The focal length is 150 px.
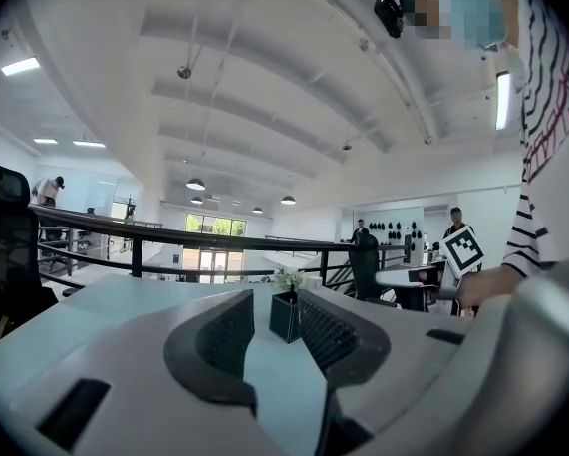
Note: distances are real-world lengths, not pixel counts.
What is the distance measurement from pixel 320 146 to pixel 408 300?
16.628ft

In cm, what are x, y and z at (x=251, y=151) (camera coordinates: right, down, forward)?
(-114.7, -268.5, 479.8)

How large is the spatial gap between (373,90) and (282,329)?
151.37 inches

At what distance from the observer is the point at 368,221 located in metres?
5.918

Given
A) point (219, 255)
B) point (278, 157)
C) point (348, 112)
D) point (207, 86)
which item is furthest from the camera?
point (219, 255)

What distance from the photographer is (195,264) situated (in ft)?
24.302

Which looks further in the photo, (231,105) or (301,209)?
(301,209)

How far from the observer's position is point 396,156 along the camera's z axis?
363.1 cm

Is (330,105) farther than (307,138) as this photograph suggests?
No

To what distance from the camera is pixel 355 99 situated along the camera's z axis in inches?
93.99

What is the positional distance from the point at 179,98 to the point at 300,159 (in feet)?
13.989

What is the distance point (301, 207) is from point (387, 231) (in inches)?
148.41

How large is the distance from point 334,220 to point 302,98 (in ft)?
13.674

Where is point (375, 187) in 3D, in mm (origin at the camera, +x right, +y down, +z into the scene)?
(2901, -1270, 4291)

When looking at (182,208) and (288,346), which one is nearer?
(288,346)

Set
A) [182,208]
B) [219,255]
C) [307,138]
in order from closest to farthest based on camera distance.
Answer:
1. [307,138]
2. [182,208]
3. [219,255]

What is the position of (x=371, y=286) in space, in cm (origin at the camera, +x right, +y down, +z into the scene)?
(84.2, 58.1, 131.8)

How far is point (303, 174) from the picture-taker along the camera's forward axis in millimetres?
5980

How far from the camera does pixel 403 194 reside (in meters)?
3.562

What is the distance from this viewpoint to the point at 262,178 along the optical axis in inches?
247.02

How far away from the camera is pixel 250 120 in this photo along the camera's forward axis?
316.7 cm

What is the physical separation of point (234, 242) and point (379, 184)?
15.897ft

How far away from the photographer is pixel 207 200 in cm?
653.5
